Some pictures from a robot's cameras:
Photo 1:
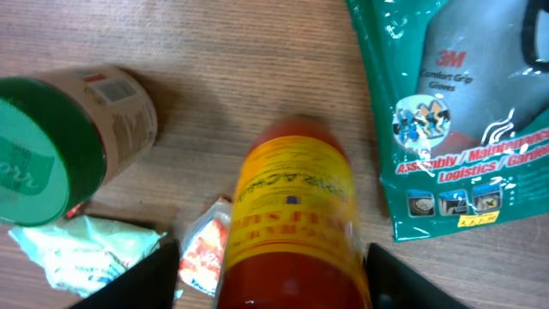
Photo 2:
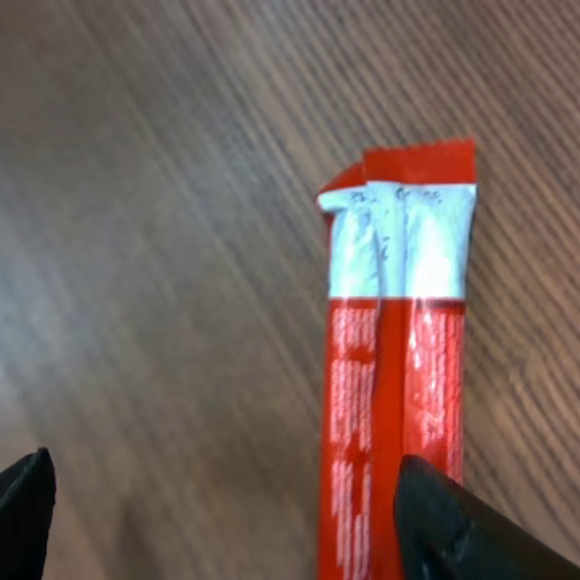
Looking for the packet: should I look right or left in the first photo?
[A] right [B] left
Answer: B
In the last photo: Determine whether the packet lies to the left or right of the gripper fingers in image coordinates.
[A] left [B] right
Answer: B
